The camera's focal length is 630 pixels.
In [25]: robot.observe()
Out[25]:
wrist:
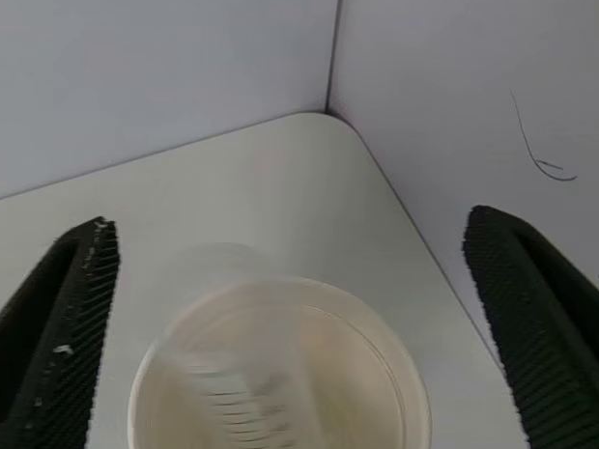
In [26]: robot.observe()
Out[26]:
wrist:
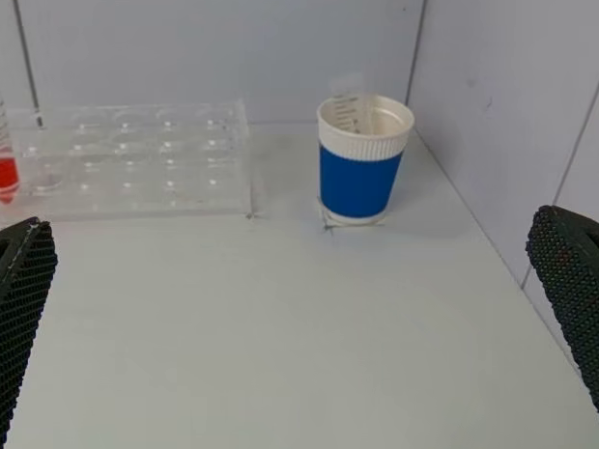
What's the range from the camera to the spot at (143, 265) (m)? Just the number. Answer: 0.486
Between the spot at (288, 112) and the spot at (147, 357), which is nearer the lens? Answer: spot at (147, 357)
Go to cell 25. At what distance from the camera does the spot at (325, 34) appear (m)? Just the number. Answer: 0.310
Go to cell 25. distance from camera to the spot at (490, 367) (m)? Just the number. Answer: 0.270
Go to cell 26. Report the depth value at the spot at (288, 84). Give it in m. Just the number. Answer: 0.679
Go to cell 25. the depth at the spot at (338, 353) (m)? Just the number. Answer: 0.181
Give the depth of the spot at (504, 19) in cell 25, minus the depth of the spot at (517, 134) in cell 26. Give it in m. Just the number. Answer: -0.297
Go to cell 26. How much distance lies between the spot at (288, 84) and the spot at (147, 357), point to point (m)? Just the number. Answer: 0.370
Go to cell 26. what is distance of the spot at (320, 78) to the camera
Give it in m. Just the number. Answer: 0.681
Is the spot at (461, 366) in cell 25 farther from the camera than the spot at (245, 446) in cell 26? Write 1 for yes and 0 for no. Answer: 0
